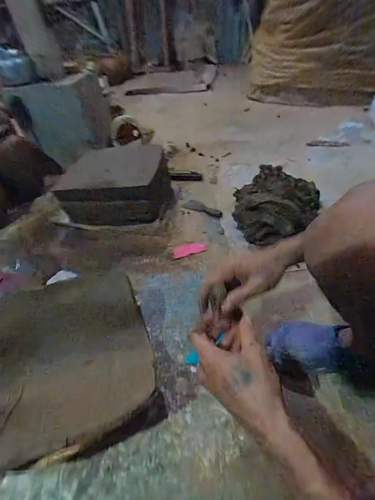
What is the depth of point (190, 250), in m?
0.87
